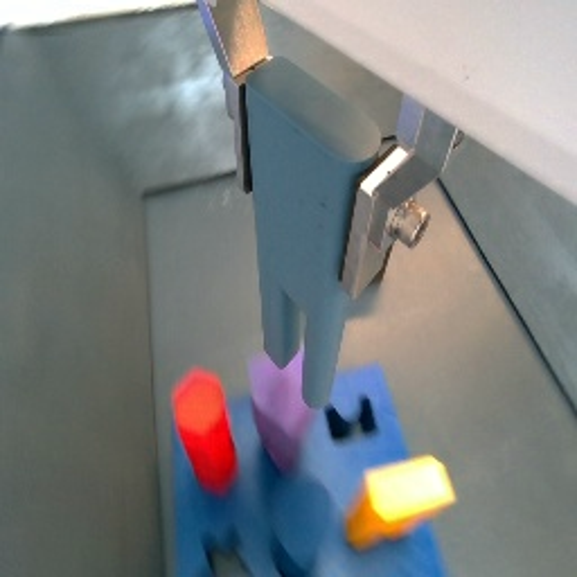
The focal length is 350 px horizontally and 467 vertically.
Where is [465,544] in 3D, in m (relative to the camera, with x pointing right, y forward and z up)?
(0.190, 0.360, -0.196)

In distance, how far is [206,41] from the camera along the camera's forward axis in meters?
0.570

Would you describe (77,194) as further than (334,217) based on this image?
Yes

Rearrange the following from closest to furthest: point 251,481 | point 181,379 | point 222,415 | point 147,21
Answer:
point 222,415, point 251,481, point 181,379, point 147,21

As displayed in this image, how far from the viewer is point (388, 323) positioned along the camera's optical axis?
1.577 feet

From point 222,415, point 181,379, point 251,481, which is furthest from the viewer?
point 181,379

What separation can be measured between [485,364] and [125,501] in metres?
0.439

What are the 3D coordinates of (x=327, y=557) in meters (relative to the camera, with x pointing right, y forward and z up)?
(0.041, 0.308, -0.176)

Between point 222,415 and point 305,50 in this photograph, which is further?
point 305,50

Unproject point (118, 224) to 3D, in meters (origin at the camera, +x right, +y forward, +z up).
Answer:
(-0.230, 0.496, 0.071)

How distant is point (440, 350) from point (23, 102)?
0.595 m

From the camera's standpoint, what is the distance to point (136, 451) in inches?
14.48

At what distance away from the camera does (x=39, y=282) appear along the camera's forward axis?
36.3cm

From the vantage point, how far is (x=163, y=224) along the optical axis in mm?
552

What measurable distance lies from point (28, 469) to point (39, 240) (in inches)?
7.54

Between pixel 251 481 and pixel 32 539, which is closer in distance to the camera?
pixel 32 539

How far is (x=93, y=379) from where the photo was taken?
36.5 cm

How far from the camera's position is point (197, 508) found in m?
0.323

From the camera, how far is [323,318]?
0.568ft

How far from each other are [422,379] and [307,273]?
13.23 inches

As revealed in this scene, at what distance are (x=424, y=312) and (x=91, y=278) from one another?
0.433 meters

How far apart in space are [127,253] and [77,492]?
24.8 centimetres

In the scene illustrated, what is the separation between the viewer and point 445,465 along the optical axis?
0.396m
